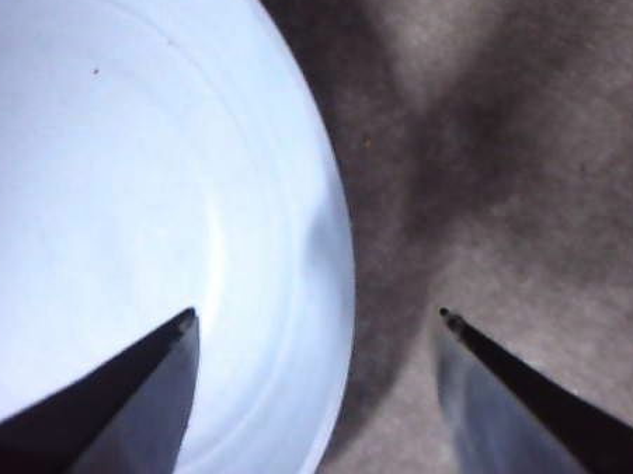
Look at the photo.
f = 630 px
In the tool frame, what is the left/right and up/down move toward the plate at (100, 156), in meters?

0.062 m left; 0.021 m up

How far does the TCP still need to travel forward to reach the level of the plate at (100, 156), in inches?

Approx. 2.1 in

